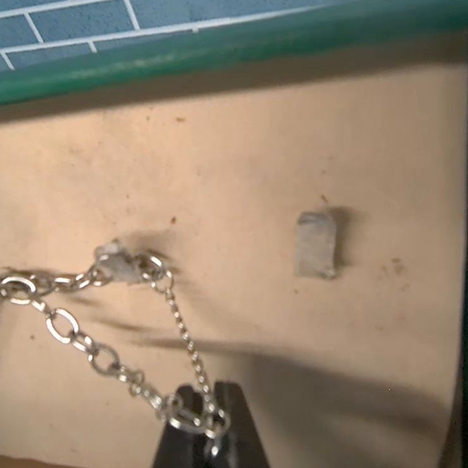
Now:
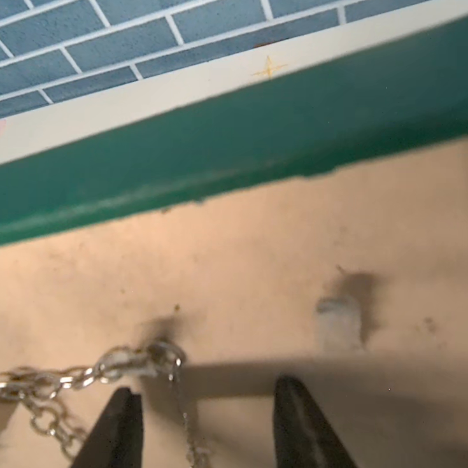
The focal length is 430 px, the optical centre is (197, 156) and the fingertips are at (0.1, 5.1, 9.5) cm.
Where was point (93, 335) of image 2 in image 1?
[93, 237]
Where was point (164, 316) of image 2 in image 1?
[160, 228]
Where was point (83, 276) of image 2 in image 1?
[95, 175]
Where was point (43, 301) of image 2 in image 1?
[54, 197]
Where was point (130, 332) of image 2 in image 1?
[127, 237]
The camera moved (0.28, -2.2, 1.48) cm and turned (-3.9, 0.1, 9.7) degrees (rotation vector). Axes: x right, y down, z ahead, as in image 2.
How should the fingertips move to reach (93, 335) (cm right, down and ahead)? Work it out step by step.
In image 1: (93, 237)
Lens distortion: small
With the camera's turn undone = (93, 237) rotated by (3.9, -0.1, -9.7) degrees = (106, 223)
Parallax in y = 223 - 335 = -112 px
Pixels from centre = 223 - 156 = 67 px
Depth = (focal length · move down - pixels from centre · move ahead) / parallax = (430 · (-2.2) - 67 · 1.48) / (-112) = (-946 - 99.16) / (-112) = -1045.16 / (-112) = 9.3 cm
Right of the camera ≈ -2.3 cm
Down from the camera ≈ 3.7 cm
From the fingertips = (right, down, depth) - fingertips = (-2.3, 3.7, 9.3) - (0.1, 5.1, 9.5) = (-2.4, -1.4, -0.2) cm
Between the fingers? maybe
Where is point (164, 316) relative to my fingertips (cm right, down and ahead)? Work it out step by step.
In image 1: (160, 228)
Lens distortion: small
With the camera's turn undone = (160, 228) rotated by (3.9, -0.1, -9.7) degrees = (170, 204)
Parallax in y = 204 - 316 = -112 px
Pixels from centre = 204 - 156 = 48 px
Depth = (focal length · move down - pixels from centre · move ahead) / parallax = (430 · (-2.2) - 48 · 1.48) / (-112) = (-946 - 71.04) / (-112) = -1017.04 / (-112) = 9.1 cm
Right of the camera ≈ -0.7 cm
Down from the camera ≈ 3.2 cm
From the fingertips = (right, down, depth) - fingertips = (-0.7, 3.2, 9.1) - (0.1, 5.1, 9.5) = (-0.8, -1.9, -0.4) cm
Between the fingers? no
